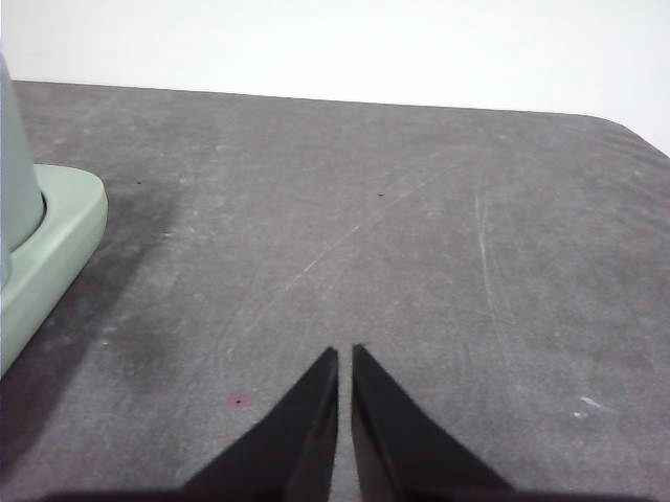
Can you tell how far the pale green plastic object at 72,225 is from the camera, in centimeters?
About 27.6 cm.

